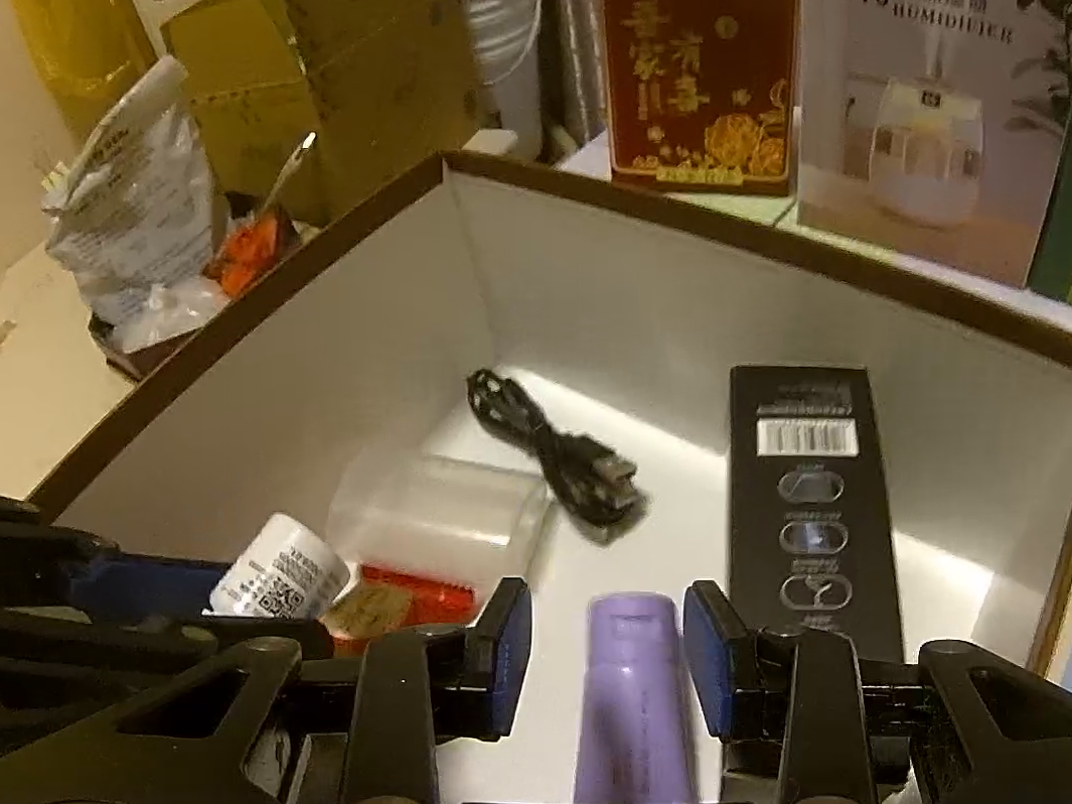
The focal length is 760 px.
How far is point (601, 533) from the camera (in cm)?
29.0
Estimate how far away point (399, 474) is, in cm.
29.0
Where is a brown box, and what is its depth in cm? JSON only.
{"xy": [387, 90], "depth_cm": 99.5}
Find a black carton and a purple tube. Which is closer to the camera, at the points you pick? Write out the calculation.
Black carton: at (811, 531), depth ≈ 19.0 cm
Purple tube: at (633, 722), depth ≈ 21.2 cm
Comparison: 19.0 < 21.2
Closer: black carton
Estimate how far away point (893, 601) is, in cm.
17.3
